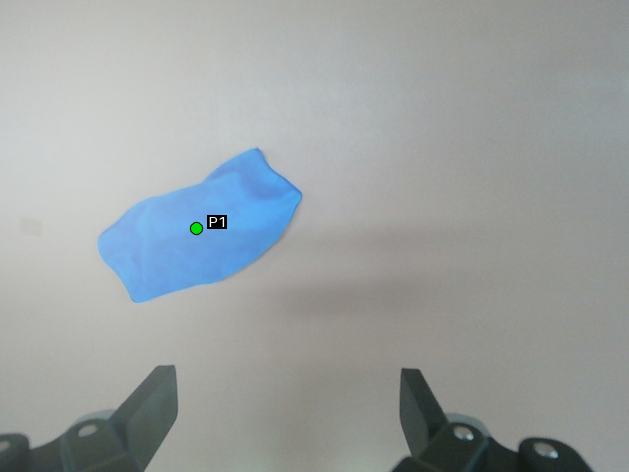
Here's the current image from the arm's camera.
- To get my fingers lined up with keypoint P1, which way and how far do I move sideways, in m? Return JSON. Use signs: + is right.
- {"right_m": -0.15}
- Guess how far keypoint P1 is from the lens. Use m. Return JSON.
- {"result_m": 0.53}
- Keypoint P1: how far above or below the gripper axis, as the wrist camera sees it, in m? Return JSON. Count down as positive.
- {"down_m": -0.03}
